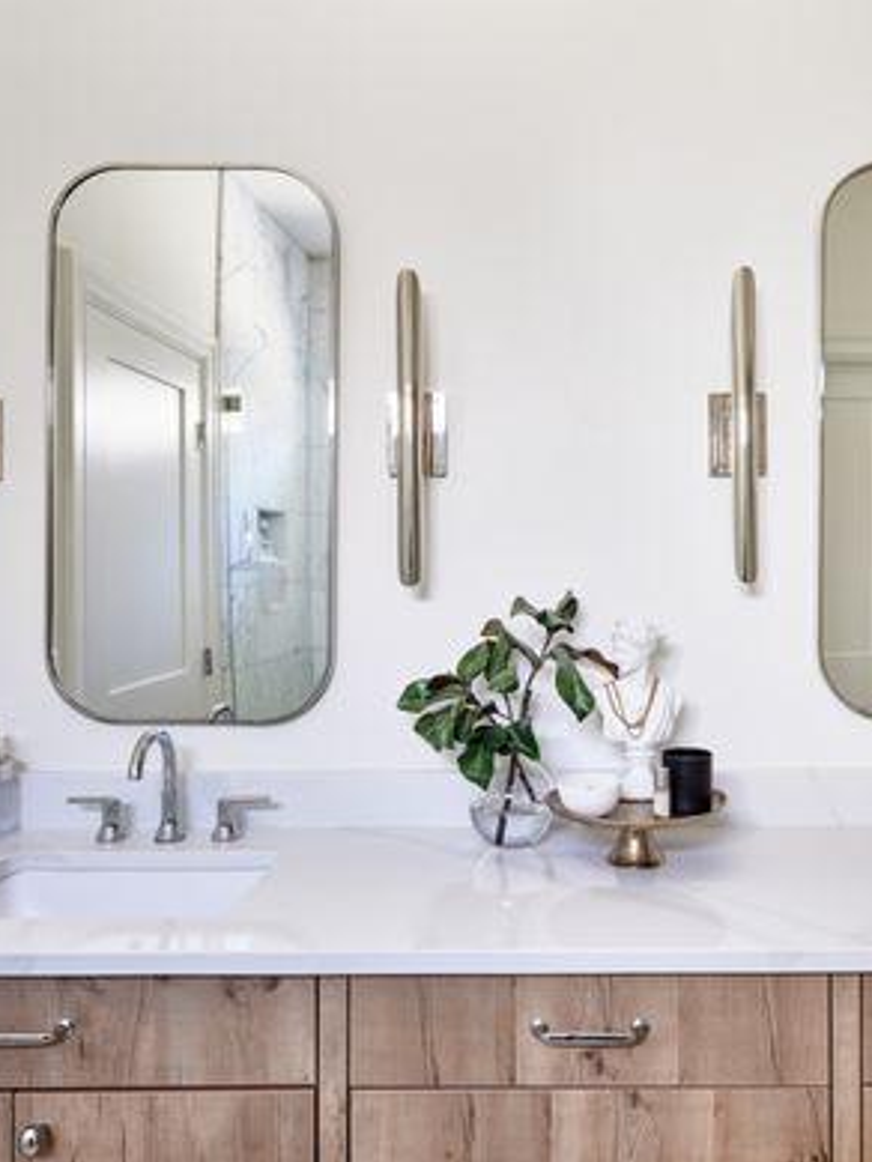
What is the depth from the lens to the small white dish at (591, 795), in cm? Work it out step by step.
Edges: (554, 790), (620, 790)
Physical size across the line of sight ≈ 8.9 cm
Size in pixels = 620 − 554 = 66 px
Focal length ≈ 1080 px
Distance from the camera = focal length × physical size / size in pixels = 1080 × 8.9 / 66 = 145.6 cm
